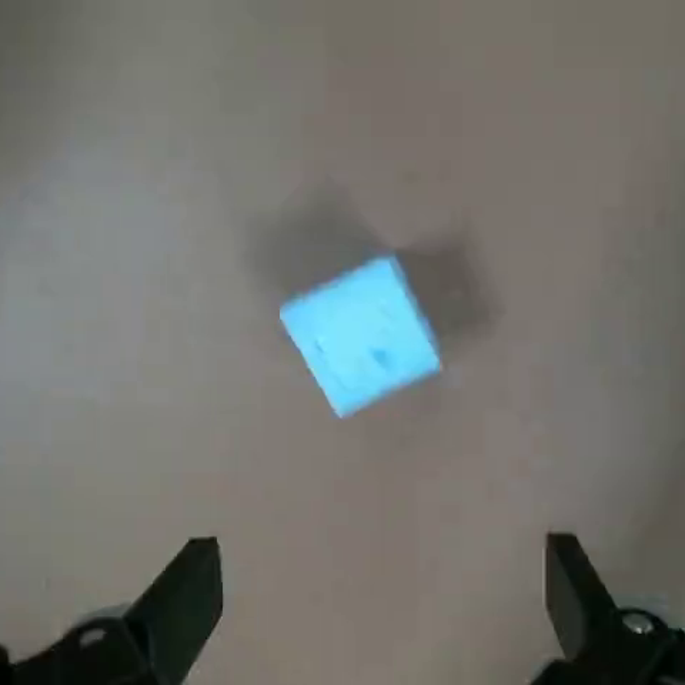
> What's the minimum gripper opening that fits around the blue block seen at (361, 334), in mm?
62 mm.
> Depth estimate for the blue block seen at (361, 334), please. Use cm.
27.0 cm.
